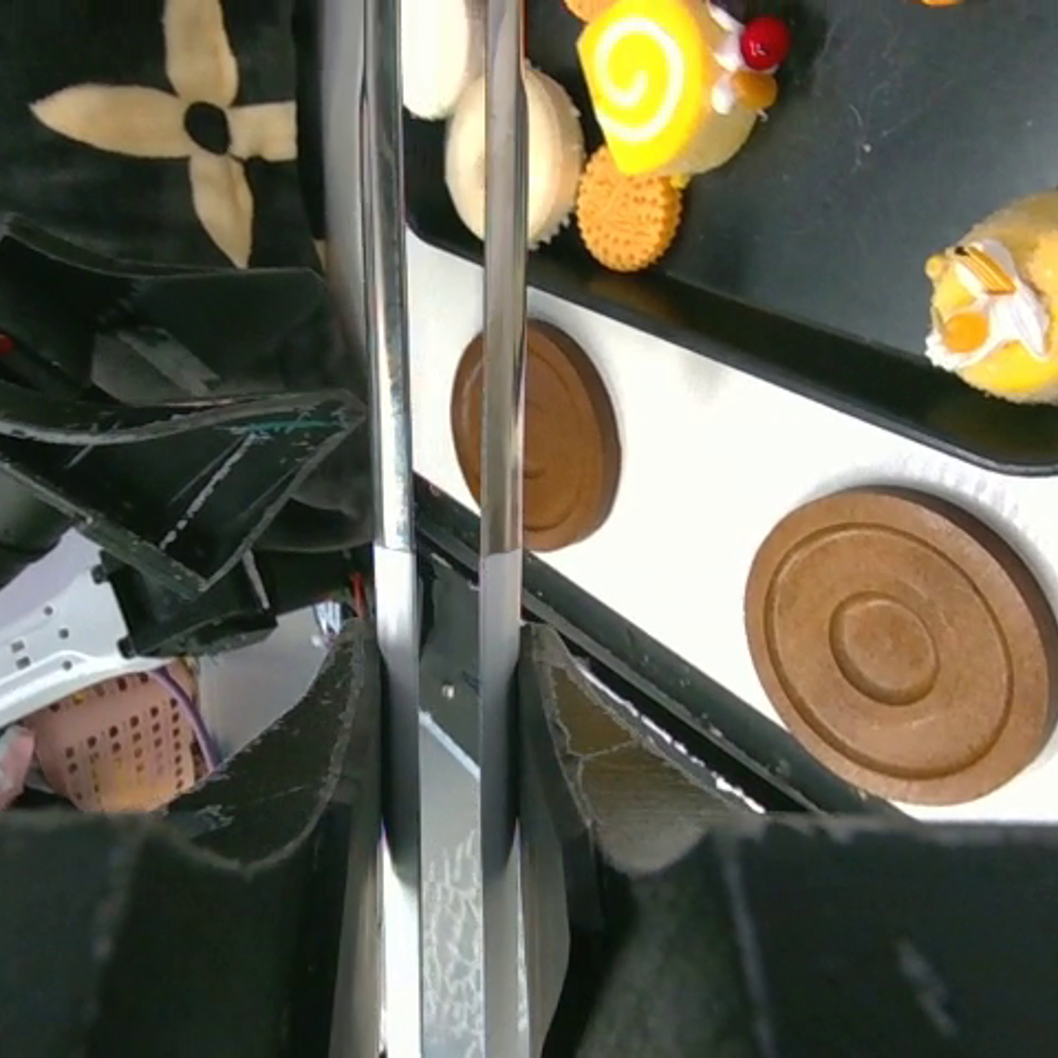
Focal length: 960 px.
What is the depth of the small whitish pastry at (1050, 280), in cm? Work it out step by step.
Real span ~ 5.2 cm
Endpoints: (1050, 192), (1050, 402)
Apparent span = 402 - 192 = 210 px
Distance from the camera = focal length * real span / apparent span = 960 * 5.2 / 210 = 23.8 cm
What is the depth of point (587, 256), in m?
0.387
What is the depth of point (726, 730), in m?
0.417
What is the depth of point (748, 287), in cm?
33.6
